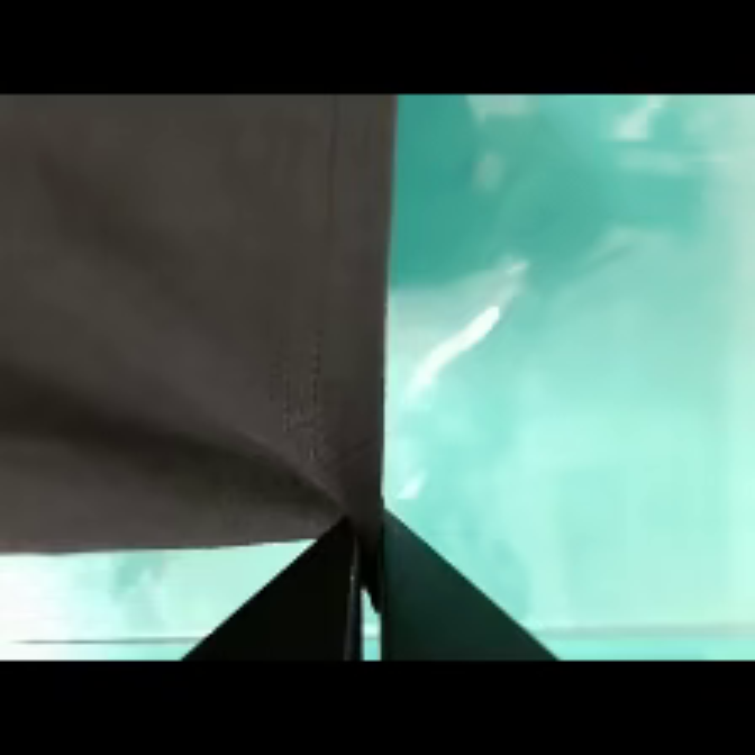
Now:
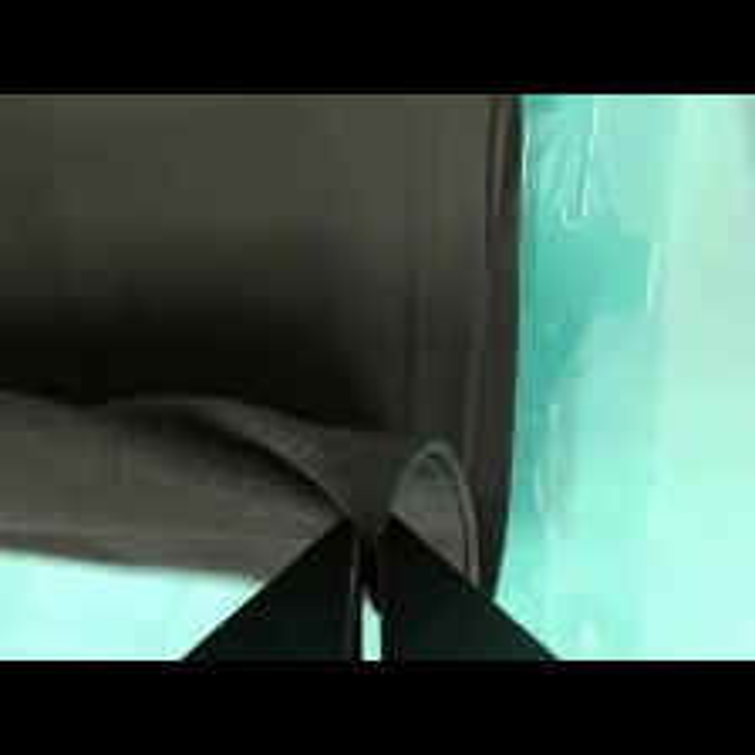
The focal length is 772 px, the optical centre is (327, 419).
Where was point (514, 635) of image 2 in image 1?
on the gripper
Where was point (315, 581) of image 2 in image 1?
on the gripper
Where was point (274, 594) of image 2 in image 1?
on the gripper
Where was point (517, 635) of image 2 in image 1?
on the gripper
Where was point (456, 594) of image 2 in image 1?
on the gripper
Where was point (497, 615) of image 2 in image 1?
on the gripper
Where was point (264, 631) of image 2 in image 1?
on the gripper
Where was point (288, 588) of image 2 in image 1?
on the gripper
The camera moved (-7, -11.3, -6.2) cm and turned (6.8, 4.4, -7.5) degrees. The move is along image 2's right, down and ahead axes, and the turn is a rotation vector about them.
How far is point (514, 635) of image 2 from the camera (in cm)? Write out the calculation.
In image 1: it moves with the camera, so can't triangulate
Depth by eye ≈ 11.0 cm
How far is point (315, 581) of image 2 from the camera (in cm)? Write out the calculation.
In image 1: it moves with the camera, so can't triangulate
Depth by eye ≈ 12.9 cm
